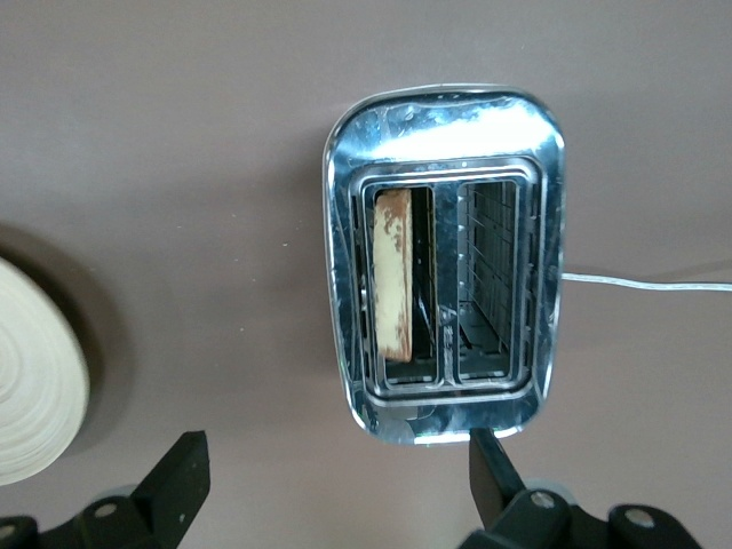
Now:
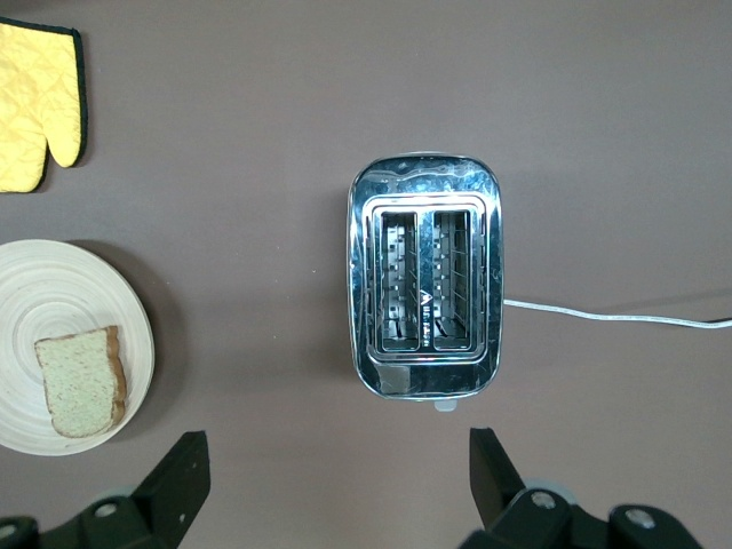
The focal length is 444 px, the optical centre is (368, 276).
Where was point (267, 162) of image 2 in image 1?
[203, 95]
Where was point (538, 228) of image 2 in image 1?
[585, 174]
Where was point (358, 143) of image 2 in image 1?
[333, 60]
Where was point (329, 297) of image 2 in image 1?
[308, 278]
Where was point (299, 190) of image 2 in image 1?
[254, 134]
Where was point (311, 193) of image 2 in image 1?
[272, 138]
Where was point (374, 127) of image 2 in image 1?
[356, 34]
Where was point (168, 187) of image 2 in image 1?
[67, 137]
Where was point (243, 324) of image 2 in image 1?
[198, 316]
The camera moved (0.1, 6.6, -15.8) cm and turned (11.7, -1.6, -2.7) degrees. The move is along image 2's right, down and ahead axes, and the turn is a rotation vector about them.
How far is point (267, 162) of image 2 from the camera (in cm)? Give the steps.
In image 1: (203, 95)
Lens distortion: small
Without the rotation = (203, 95) rotated by (-11.7, 1.6, 2.7) degrees = (232, 188)
Shift in x = 232 - 267 = -35 px
Pixels from centre = 232 - 368 = -136 px
Depth = (focal length * move right - pixels from centre * move ahead) / shift = (444 * 0.1 - (-136) * (-15.8)) / (-35) = (44.4 - 2148.8) / (-35) = -2104.4 / (-35) = 60.1 cm
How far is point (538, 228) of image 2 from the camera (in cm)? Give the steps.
In image 1: (585, 174)
Lens distortion: small
Without the rotation = (585, 174) rotated by (-11.7, 1.6, 2.7) degrees = (598, 276)
Shift in x = 598 - 538 = 60 px
Pixels from centre = 598 - 368 = 230 px
Depth = (focal length * move right - pixels from centre * move ahead) / shift = (444 * 0.1 - 230 * (-15.8)) / 60 = (44.4 - (-3634)) / 60 = 3678.4 / 60 = 61.3 cm
